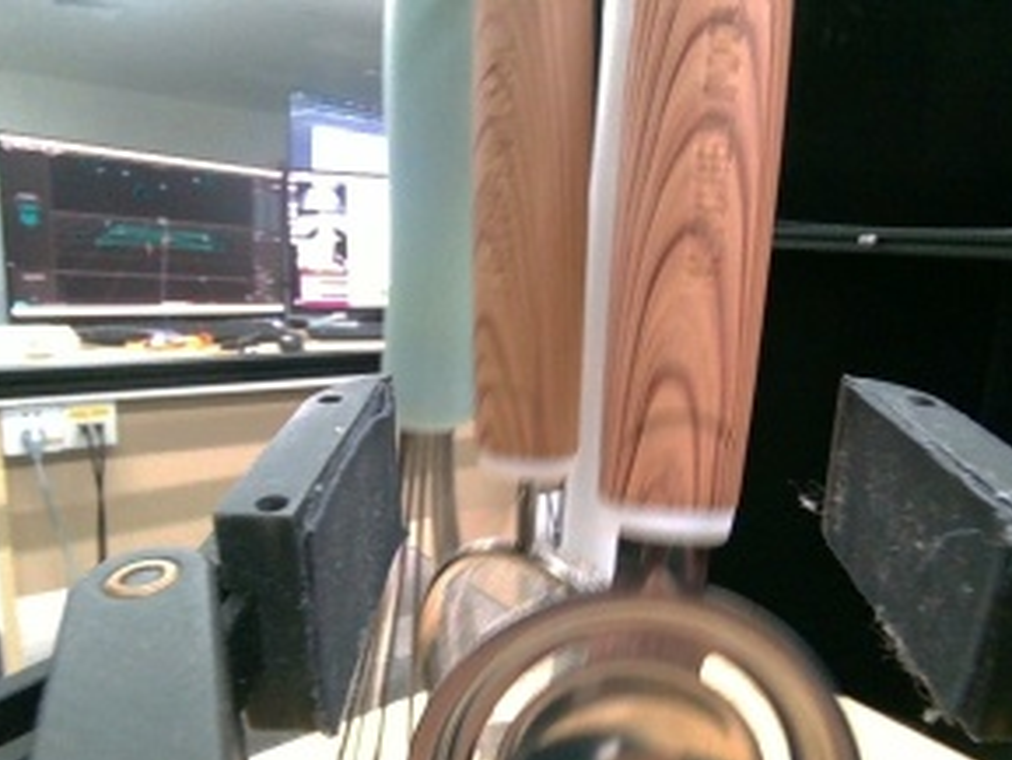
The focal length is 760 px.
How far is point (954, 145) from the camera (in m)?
1.096
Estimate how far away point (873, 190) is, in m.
1.191
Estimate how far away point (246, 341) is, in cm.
166.3
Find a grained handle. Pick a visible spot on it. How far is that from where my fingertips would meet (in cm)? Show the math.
Where the fingertips would meet: at (607, 434), depth ≈ 11.2 cm
Grained handle: at (548, 173), depth ≈ 12.3 cm
Forward = object depth - fingertip depth = 12.3 - 11.2 = 1.1 cm
Right of the fingertips ≈ -0.8 cm
Down from the fingertips ≈ -4.2 cm
Distance = √(forward² + right² + down²) = √(1.1² + (-0.8)² + (-4.2)²) = 4.4 cm
